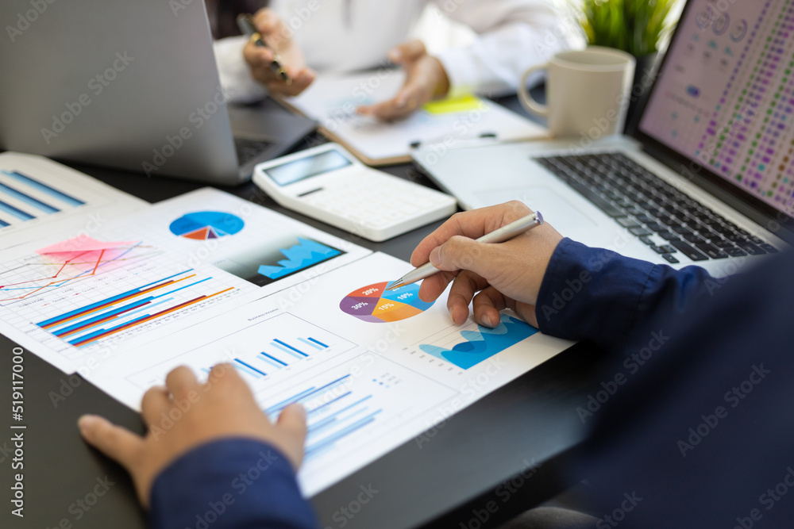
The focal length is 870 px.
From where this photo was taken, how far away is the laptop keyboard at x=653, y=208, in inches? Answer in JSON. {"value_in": 30.3}
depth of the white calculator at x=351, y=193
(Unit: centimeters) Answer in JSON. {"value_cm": 79.2}
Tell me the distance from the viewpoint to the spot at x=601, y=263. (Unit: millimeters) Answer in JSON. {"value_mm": 598}
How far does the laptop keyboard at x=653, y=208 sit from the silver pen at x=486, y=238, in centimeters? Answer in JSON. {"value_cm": 22.1}
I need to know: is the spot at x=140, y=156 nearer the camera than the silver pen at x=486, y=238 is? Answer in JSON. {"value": false}
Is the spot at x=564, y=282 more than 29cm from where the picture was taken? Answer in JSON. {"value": true}
